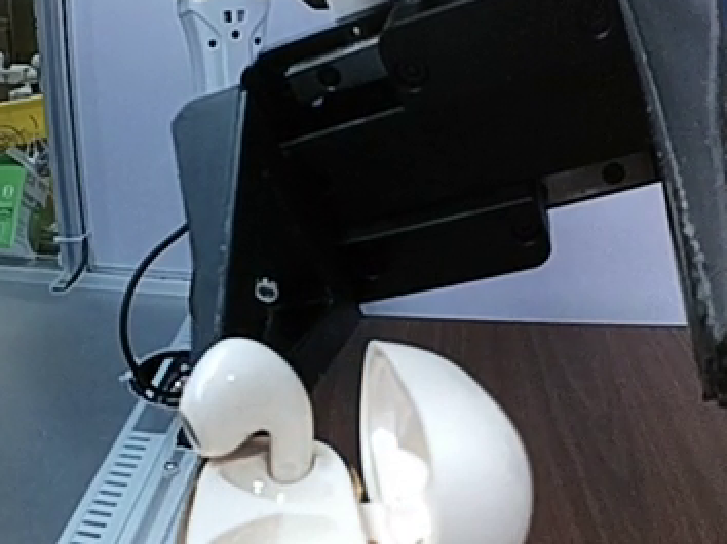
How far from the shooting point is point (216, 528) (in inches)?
3.00

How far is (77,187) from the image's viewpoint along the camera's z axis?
2.472 ft

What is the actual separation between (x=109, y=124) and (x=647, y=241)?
0.609 metres

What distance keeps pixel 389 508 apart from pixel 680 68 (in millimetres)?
79

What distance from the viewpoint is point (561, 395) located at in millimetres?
615

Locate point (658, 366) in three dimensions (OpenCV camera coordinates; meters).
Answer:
(0.298, 0.097, 0.660)

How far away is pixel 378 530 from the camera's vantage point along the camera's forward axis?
0.080m

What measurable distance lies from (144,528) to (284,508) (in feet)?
1.339

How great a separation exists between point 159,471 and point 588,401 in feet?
1.227

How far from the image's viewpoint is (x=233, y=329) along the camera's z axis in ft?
0.387

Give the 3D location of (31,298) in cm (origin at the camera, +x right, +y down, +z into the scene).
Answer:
(-37.3, 3.4, 72.7)

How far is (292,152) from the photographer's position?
6.38 inches

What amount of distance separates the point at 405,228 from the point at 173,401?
451mm

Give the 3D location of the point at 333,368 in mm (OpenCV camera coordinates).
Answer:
(-27, 89, 645)

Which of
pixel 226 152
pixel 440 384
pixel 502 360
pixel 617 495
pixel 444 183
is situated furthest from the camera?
pixel 502 360

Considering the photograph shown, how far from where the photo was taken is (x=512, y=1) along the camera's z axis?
130 millimetres

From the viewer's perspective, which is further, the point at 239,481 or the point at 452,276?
the point at 452,276

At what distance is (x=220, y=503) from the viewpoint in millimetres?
81

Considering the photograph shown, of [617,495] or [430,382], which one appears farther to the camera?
[617,495]

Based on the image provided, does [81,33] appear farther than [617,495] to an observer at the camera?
Yes

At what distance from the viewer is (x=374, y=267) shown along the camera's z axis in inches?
6.91

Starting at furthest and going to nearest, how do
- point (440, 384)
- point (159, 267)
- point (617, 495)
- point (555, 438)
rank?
1. point (159, 267)
2. point (555, 438)
3. point (617, 495)
4. point (440, 384)
